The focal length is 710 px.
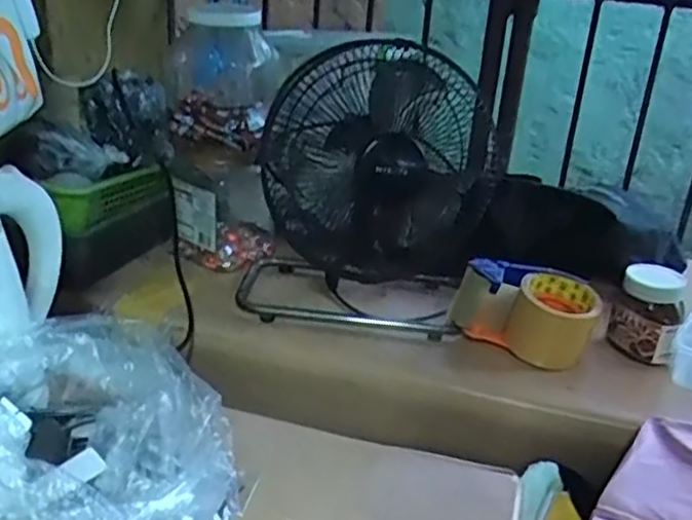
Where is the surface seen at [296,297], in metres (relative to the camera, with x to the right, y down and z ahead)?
(-0.064, 0.049, 0.925)

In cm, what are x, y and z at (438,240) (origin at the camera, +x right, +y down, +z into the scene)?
(12.0, -2.4, 92.0)

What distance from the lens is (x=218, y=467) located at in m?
0.53

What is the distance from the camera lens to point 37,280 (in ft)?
2.21

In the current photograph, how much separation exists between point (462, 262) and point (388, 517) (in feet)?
1.48

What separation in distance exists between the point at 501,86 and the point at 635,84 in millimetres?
1670

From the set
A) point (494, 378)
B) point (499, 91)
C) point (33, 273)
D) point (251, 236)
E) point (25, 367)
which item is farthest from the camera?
point (499, 91)

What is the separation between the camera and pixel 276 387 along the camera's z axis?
0.84 meters

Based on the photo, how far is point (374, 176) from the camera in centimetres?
79.9

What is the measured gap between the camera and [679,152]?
251.5 cm

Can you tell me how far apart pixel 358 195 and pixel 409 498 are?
1.199 feet

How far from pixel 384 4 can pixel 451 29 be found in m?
0.37

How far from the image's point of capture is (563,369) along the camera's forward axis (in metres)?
0.80

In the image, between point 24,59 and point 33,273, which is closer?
point 33,273

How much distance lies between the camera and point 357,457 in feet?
2.06

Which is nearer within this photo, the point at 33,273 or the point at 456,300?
the point at 33,273

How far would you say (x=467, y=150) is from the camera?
2.998ft

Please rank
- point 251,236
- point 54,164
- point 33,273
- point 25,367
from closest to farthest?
point 25,367
point 33,273
point 54,164
point 251,236

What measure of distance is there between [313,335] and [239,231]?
24.6 centimetres

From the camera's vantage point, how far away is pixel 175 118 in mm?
913

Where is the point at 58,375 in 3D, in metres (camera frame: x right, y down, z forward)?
(-0.249, 0.100, 0.618)

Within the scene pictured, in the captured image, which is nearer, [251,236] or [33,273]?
[33,273]

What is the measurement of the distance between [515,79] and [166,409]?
0.85m
